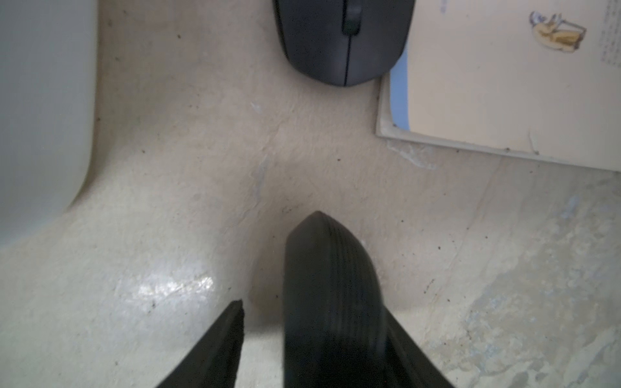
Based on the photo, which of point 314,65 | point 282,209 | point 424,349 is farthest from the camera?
point 424,349

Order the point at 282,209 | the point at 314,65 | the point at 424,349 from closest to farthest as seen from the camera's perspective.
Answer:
1. the point at 314,65
2. the point at 282,209
3. the point at 424,349

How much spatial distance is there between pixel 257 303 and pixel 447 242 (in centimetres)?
10.8

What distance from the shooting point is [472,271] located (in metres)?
0.129

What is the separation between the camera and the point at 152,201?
9.6cm

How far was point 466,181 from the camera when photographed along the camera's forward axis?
12.1 cm

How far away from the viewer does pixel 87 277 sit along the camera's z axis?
0.095 m

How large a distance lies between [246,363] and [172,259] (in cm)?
6.2

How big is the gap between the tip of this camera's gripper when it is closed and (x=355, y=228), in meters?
0.045

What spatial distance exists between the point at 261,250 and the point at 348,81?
8.2 cm

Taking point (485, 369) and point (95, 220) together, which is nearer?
point (95, 220)

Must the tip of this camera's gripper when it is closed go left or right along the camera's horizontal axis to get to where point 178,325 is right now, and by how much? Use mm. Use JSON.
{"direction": "left", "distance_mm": 62}

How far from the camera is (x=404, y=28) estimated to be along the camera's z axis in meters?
0.087

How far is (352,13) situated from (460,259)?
0.427 ft

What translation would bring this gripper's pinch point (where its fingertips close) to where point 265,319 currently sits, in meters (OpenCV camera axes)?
(-0.021, 0.010, 0.016)

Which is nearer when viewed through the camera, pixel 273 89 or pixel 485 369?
pixel 273 89

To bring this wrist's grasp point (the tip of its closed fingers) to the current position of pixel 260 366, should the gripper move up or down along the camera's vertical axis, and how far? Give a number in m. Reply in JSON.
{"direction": "down", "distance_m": 0.034}

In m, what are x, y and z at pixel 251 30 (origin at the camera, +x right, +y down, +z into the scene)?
(-0.024, -0.066, 0.095)

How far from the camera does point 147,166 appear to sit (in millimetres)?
94

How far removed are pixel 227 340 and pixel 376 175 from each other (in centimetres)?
9.3

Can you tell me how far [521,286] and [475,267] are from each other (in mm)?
38

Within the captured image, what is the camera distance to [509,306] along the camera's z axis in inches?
5.38

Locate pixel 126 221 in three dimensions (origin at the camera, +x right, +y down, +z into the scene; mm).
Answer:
(-79, 12, 95)

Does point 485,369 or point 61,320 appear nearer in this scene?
point 61,320

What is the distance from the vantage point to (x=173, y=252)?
0.100 m

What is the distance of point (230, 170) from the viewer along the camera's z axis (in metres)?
0.100

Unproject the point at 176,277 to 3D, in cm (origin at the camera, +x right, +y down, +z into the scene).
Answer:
(-6.1, 3.7, 10.1)
